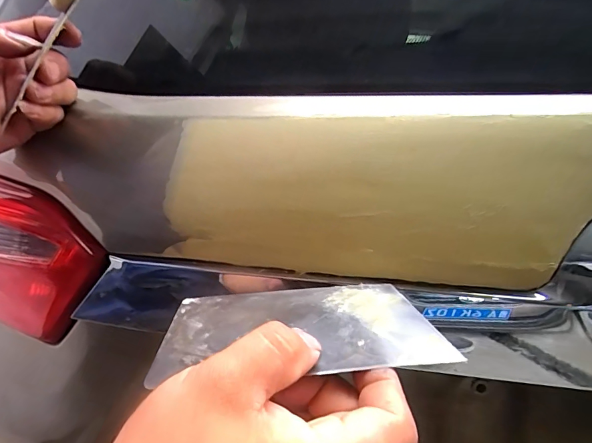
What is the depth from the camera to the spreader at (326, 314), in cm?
19.9
